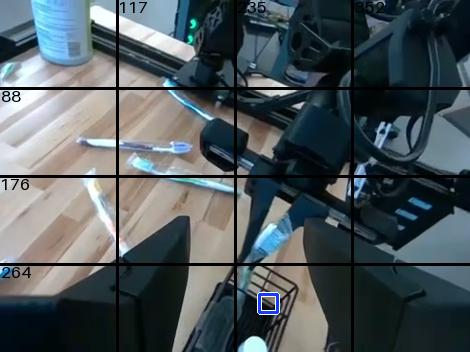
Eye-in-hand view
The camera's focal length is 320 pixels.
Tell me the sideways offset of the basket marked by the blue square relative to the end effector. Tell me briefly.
6 cm to the right, more or less.
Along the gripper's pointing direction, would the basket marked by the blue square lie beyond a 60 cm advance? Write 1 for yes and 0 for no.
0
